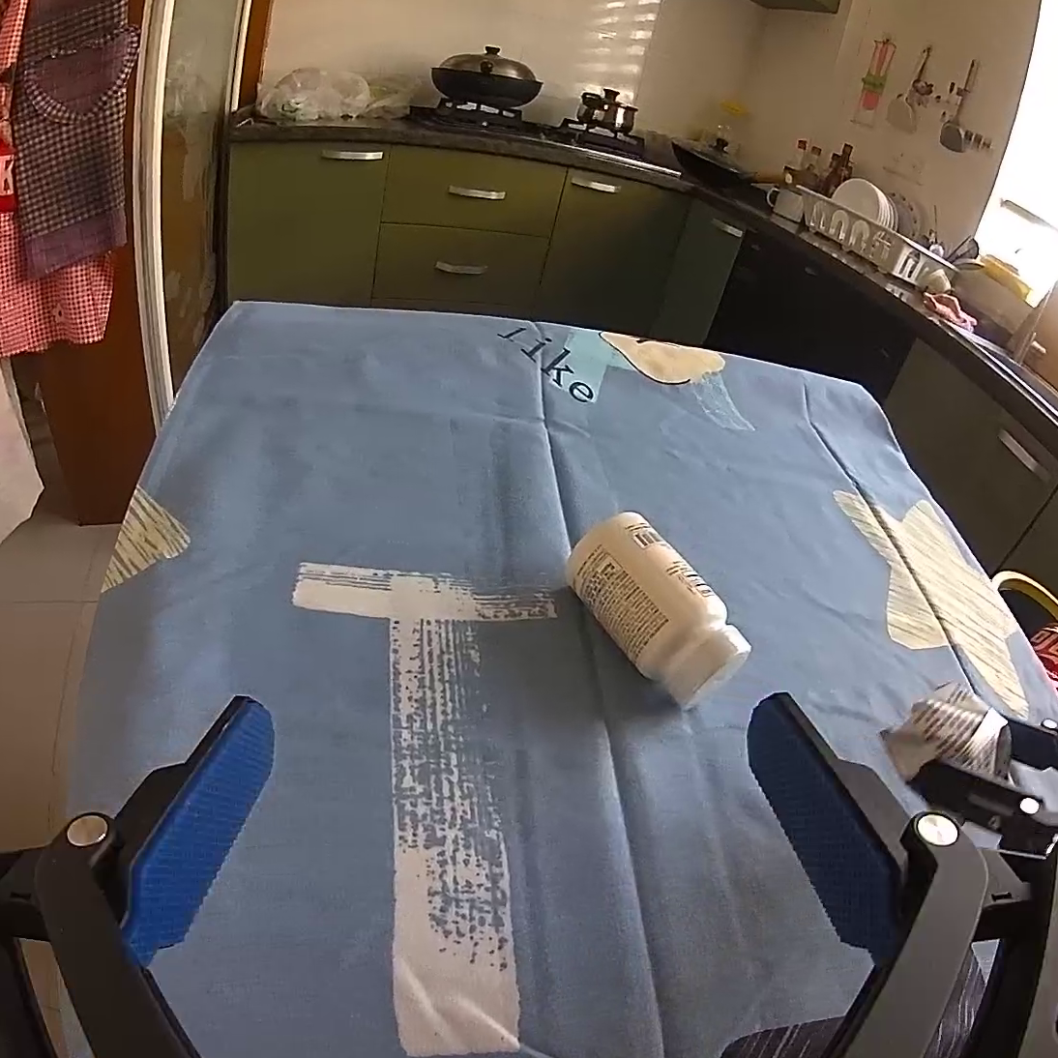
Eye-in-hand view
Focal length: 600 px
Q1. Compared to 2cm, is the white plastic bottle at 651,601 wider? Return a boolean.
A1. true

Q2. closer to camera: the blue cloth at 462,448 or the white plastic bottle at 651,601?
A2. the white plastic bottle

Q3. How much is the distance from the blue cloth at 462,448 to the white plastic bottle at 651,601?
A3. roughly 16.3cm

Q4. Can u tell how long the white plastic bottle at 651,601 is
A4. roughly 8.6cm

